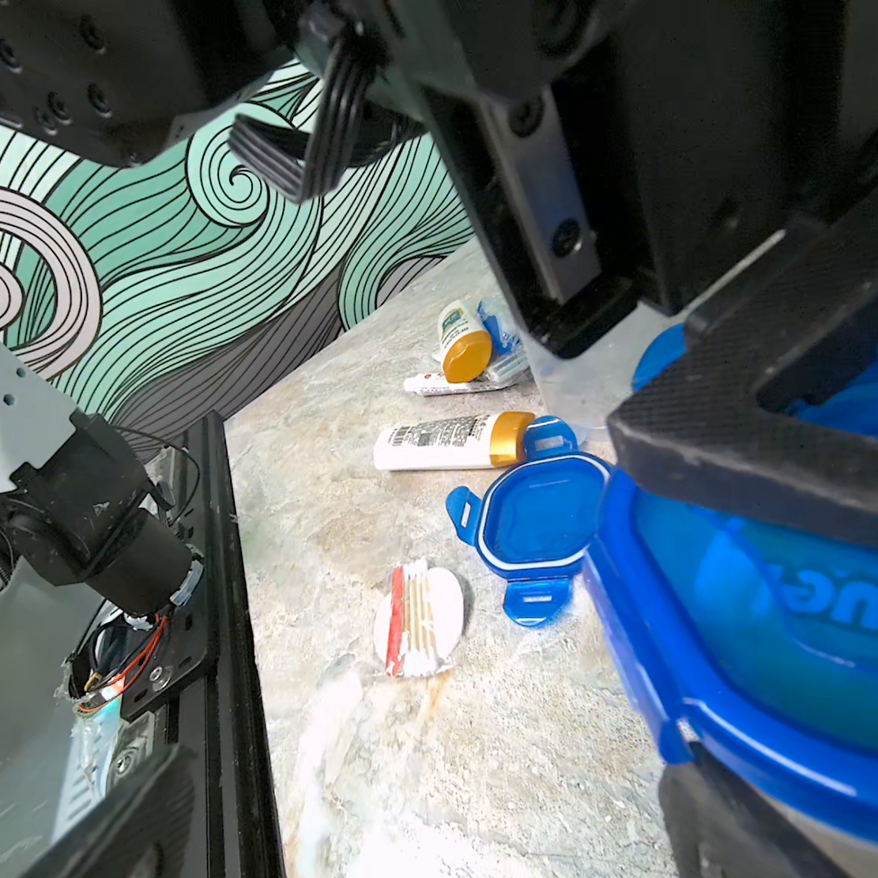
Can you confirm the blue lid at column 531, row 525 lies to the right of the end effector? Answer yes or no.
Yes
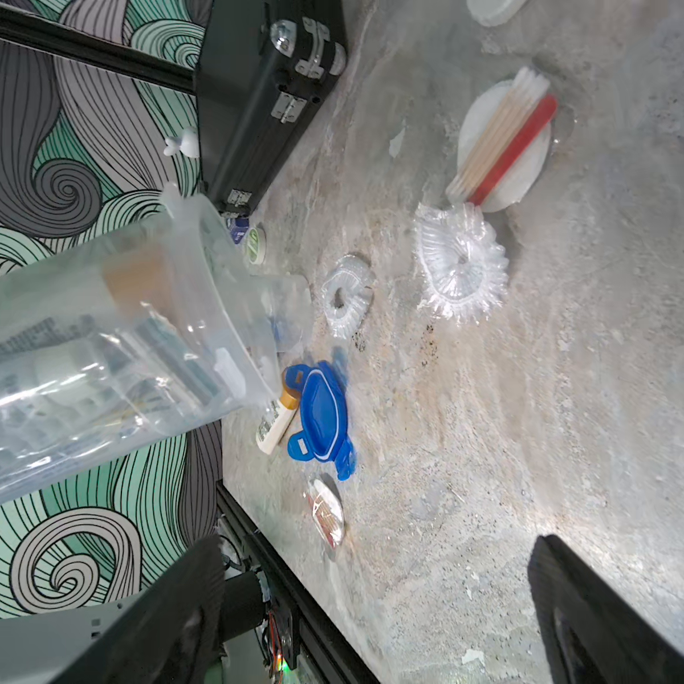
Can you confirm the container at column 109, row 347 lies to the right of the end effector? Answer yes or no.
No
